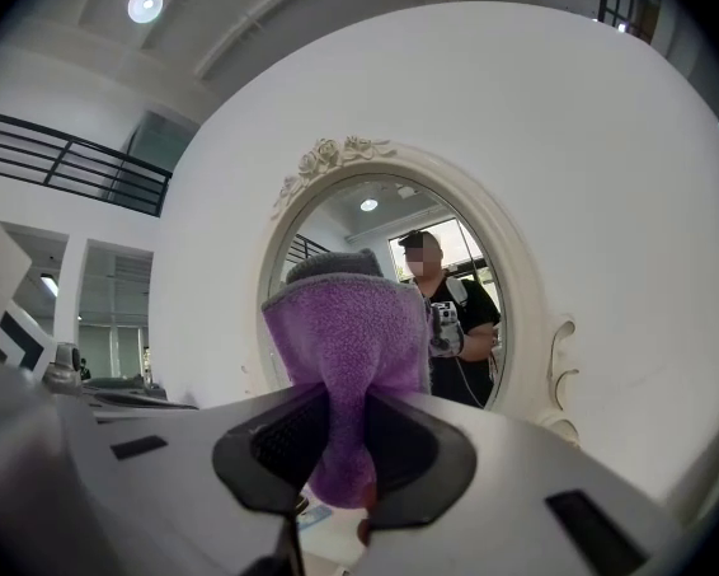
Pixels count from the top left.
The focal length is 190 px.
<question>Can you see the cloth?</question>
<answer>Yes.</answer>
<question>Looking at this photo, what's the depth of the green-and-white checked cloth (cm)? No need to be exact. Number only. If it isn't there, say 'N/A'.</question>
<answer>N/A</answer>
